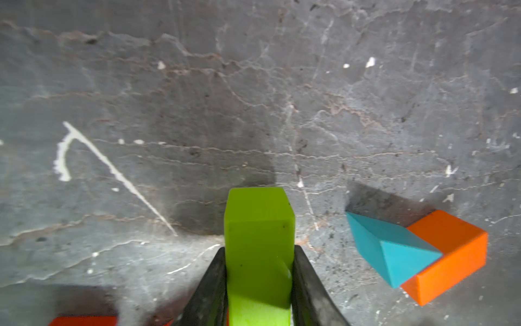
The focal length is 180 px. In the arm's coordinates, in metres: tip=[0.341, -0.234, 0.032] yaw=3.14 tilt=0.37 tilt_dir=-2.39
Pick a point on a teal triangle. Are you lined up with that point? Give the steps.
Teal triangle: at (391, 248)
Spot straight below the gripper: (260, 260)
Error right in the image ~ 0.073 m
Error up in the image ~ 0.000 m
Image right, in the arm's axes = (cos(yaw), sin(yaw)) = (cos(3.14), sin(3.14)) = (-1.000, 0.002)
Image up, in the arm's axes = (-sin(yaw), cos(yaw)) = (-0.002, -1.000)
Move = error right * image right + error up * image up = 0.073 * (-1.000, 0.002) + 0.000 * (-0.002, -1.000) = (-0.073, 0.000) m
Goal = tip + move = (0.341, -0.234) + (-0.073, 0.000) = (0.268, -0.234) m
Distance to move = sqrt((-0.073)**2 + 0.000**2) = 0.073 m
Lined up (within 0.02 m)? 0.073 >= 0.02, so no
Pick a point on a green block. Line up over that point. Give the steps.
Green block: at (259, 215)
Spot straight below the gripper: (260, 260)
Error right in the image ~ -0.003 m
Error up in the image ~ 0.031 m
Image right, in the arm's axes = (cos(yaw), sin(yaw)) = (cos(3.14), sin(3.14)) = (-1.000, 0.002)
Image up, in the arm's axes = (-sin(yaw), cos(yaw)) = (-0.002, -1.000)
Move = error right * image right + error up * image up = -0.003 * (-1.000, 0.002) + 0.031 * (-0.002, -1.000) = (0.003, -0.031) m
Goal = tip + move = (0.341, -0.234) + (0.003, -0.031) = (0.344, -0.265) m
Distance to move = sqrt(0.003**2 + (-0.031)**2) = 0.031 m
Lined up before the move (within 0.02 m)? 0.031 >= 0.02, so no
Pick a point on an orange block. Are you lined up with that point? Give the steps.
Orange block: at (458, 238)
Spot straight below the gripper: (260, 260)
Error right in the image ~ 0.138 m
Error up in the image ~ -0.009 m, ignoring height (the point only appears above the landing spot because of the viewpoint)
Image right, in the arm's axes = (cos(yaw), sin(yaw)) = (cos(3.14), sin(3.14)) = (-1.000, 0.002)
Image up, in the arm's axes = (-sin(yaw), cos(yaw)) = (-0.002, -1.000)
Move = error right * image right + error up * image up = 0.138 * (-1.000, 0.002) + (-0.009) * (-0.002, -1.000) = (-0.138, 0.009) m
Goal = tip + move = (0.341, -0.234) + (-0.138, 0.009) = (0.203, -0.225) m
Distance to move = sqrt((-0.138)**2 + 0.009**2) = 0.138 m
Lined up (within 0.02 m)? 0.138 >= 0.02, so no
